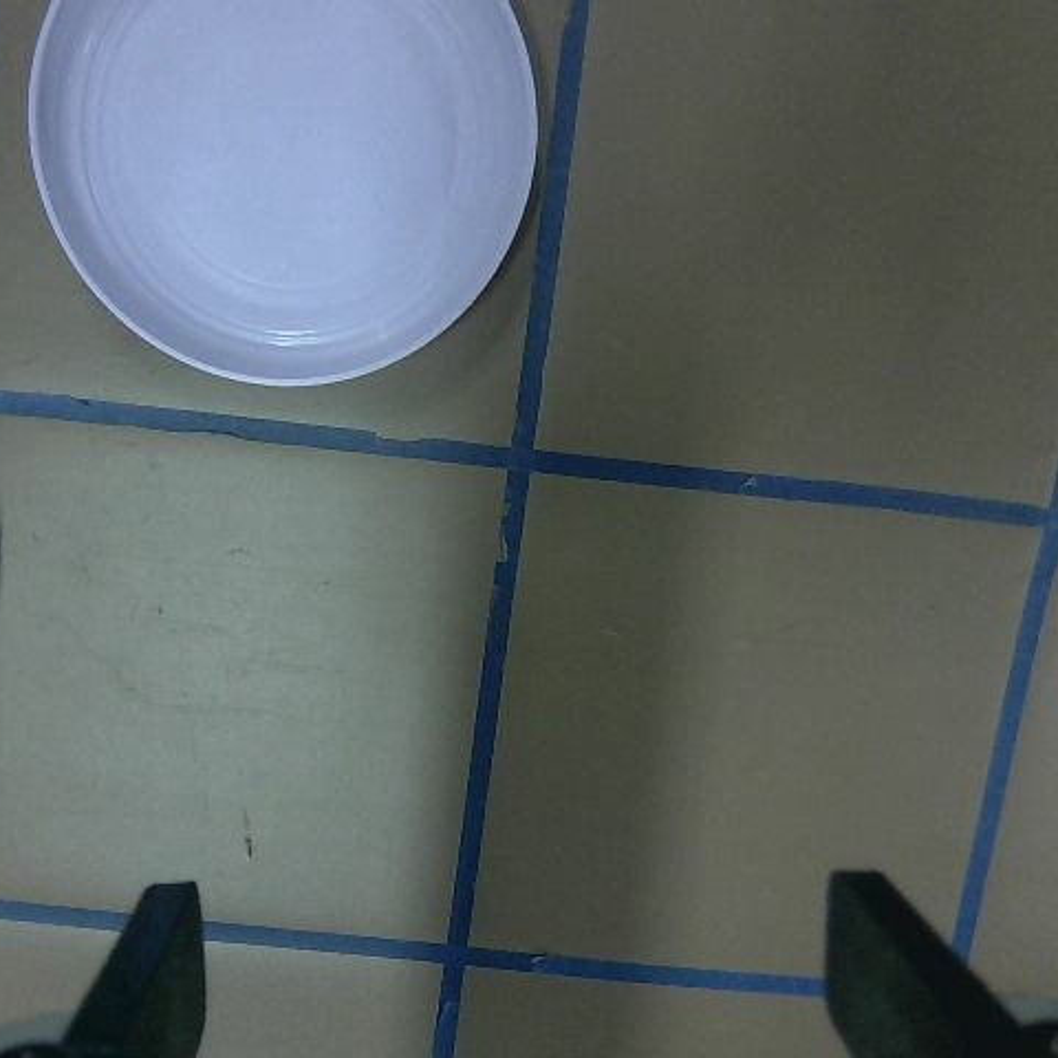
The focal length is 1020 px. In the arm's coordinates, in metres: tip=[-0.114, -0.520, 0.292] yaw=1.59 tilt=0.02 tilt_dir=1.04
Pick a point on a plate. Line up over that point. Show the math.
Plate: at (283, 181)
Going straight down, the gripper lands at: (451, 579)
Error right in the image ≈ -0.067 m
Error up in the image ≈ 0.171 m
Image right, in the arm's axes = (cos(yaw), sin(yaw)) = (cos(1.59), sin(1.59)) = (-0.019, 1.000)
Image up, in the arm's axes = (-sin(yaw), cos(yaw)) = (-1.000, -0.019)
Move = error right × image right + error up × image up = -0.067 × (-0.019, 1.000) + 0.171 × (-1.000, -0.019) = (-0.170, -0.070) m
Goal = tip + move = (-0.114, -0.520) + (-0.170, -0.070) = (-0.284, -0.590) m
Distance to move = √((-0.170)² + (-0.070)²) = 0.184 m
Lined up to begin with (within 0.02 m)? 0.184 ≥ 0.02, so no
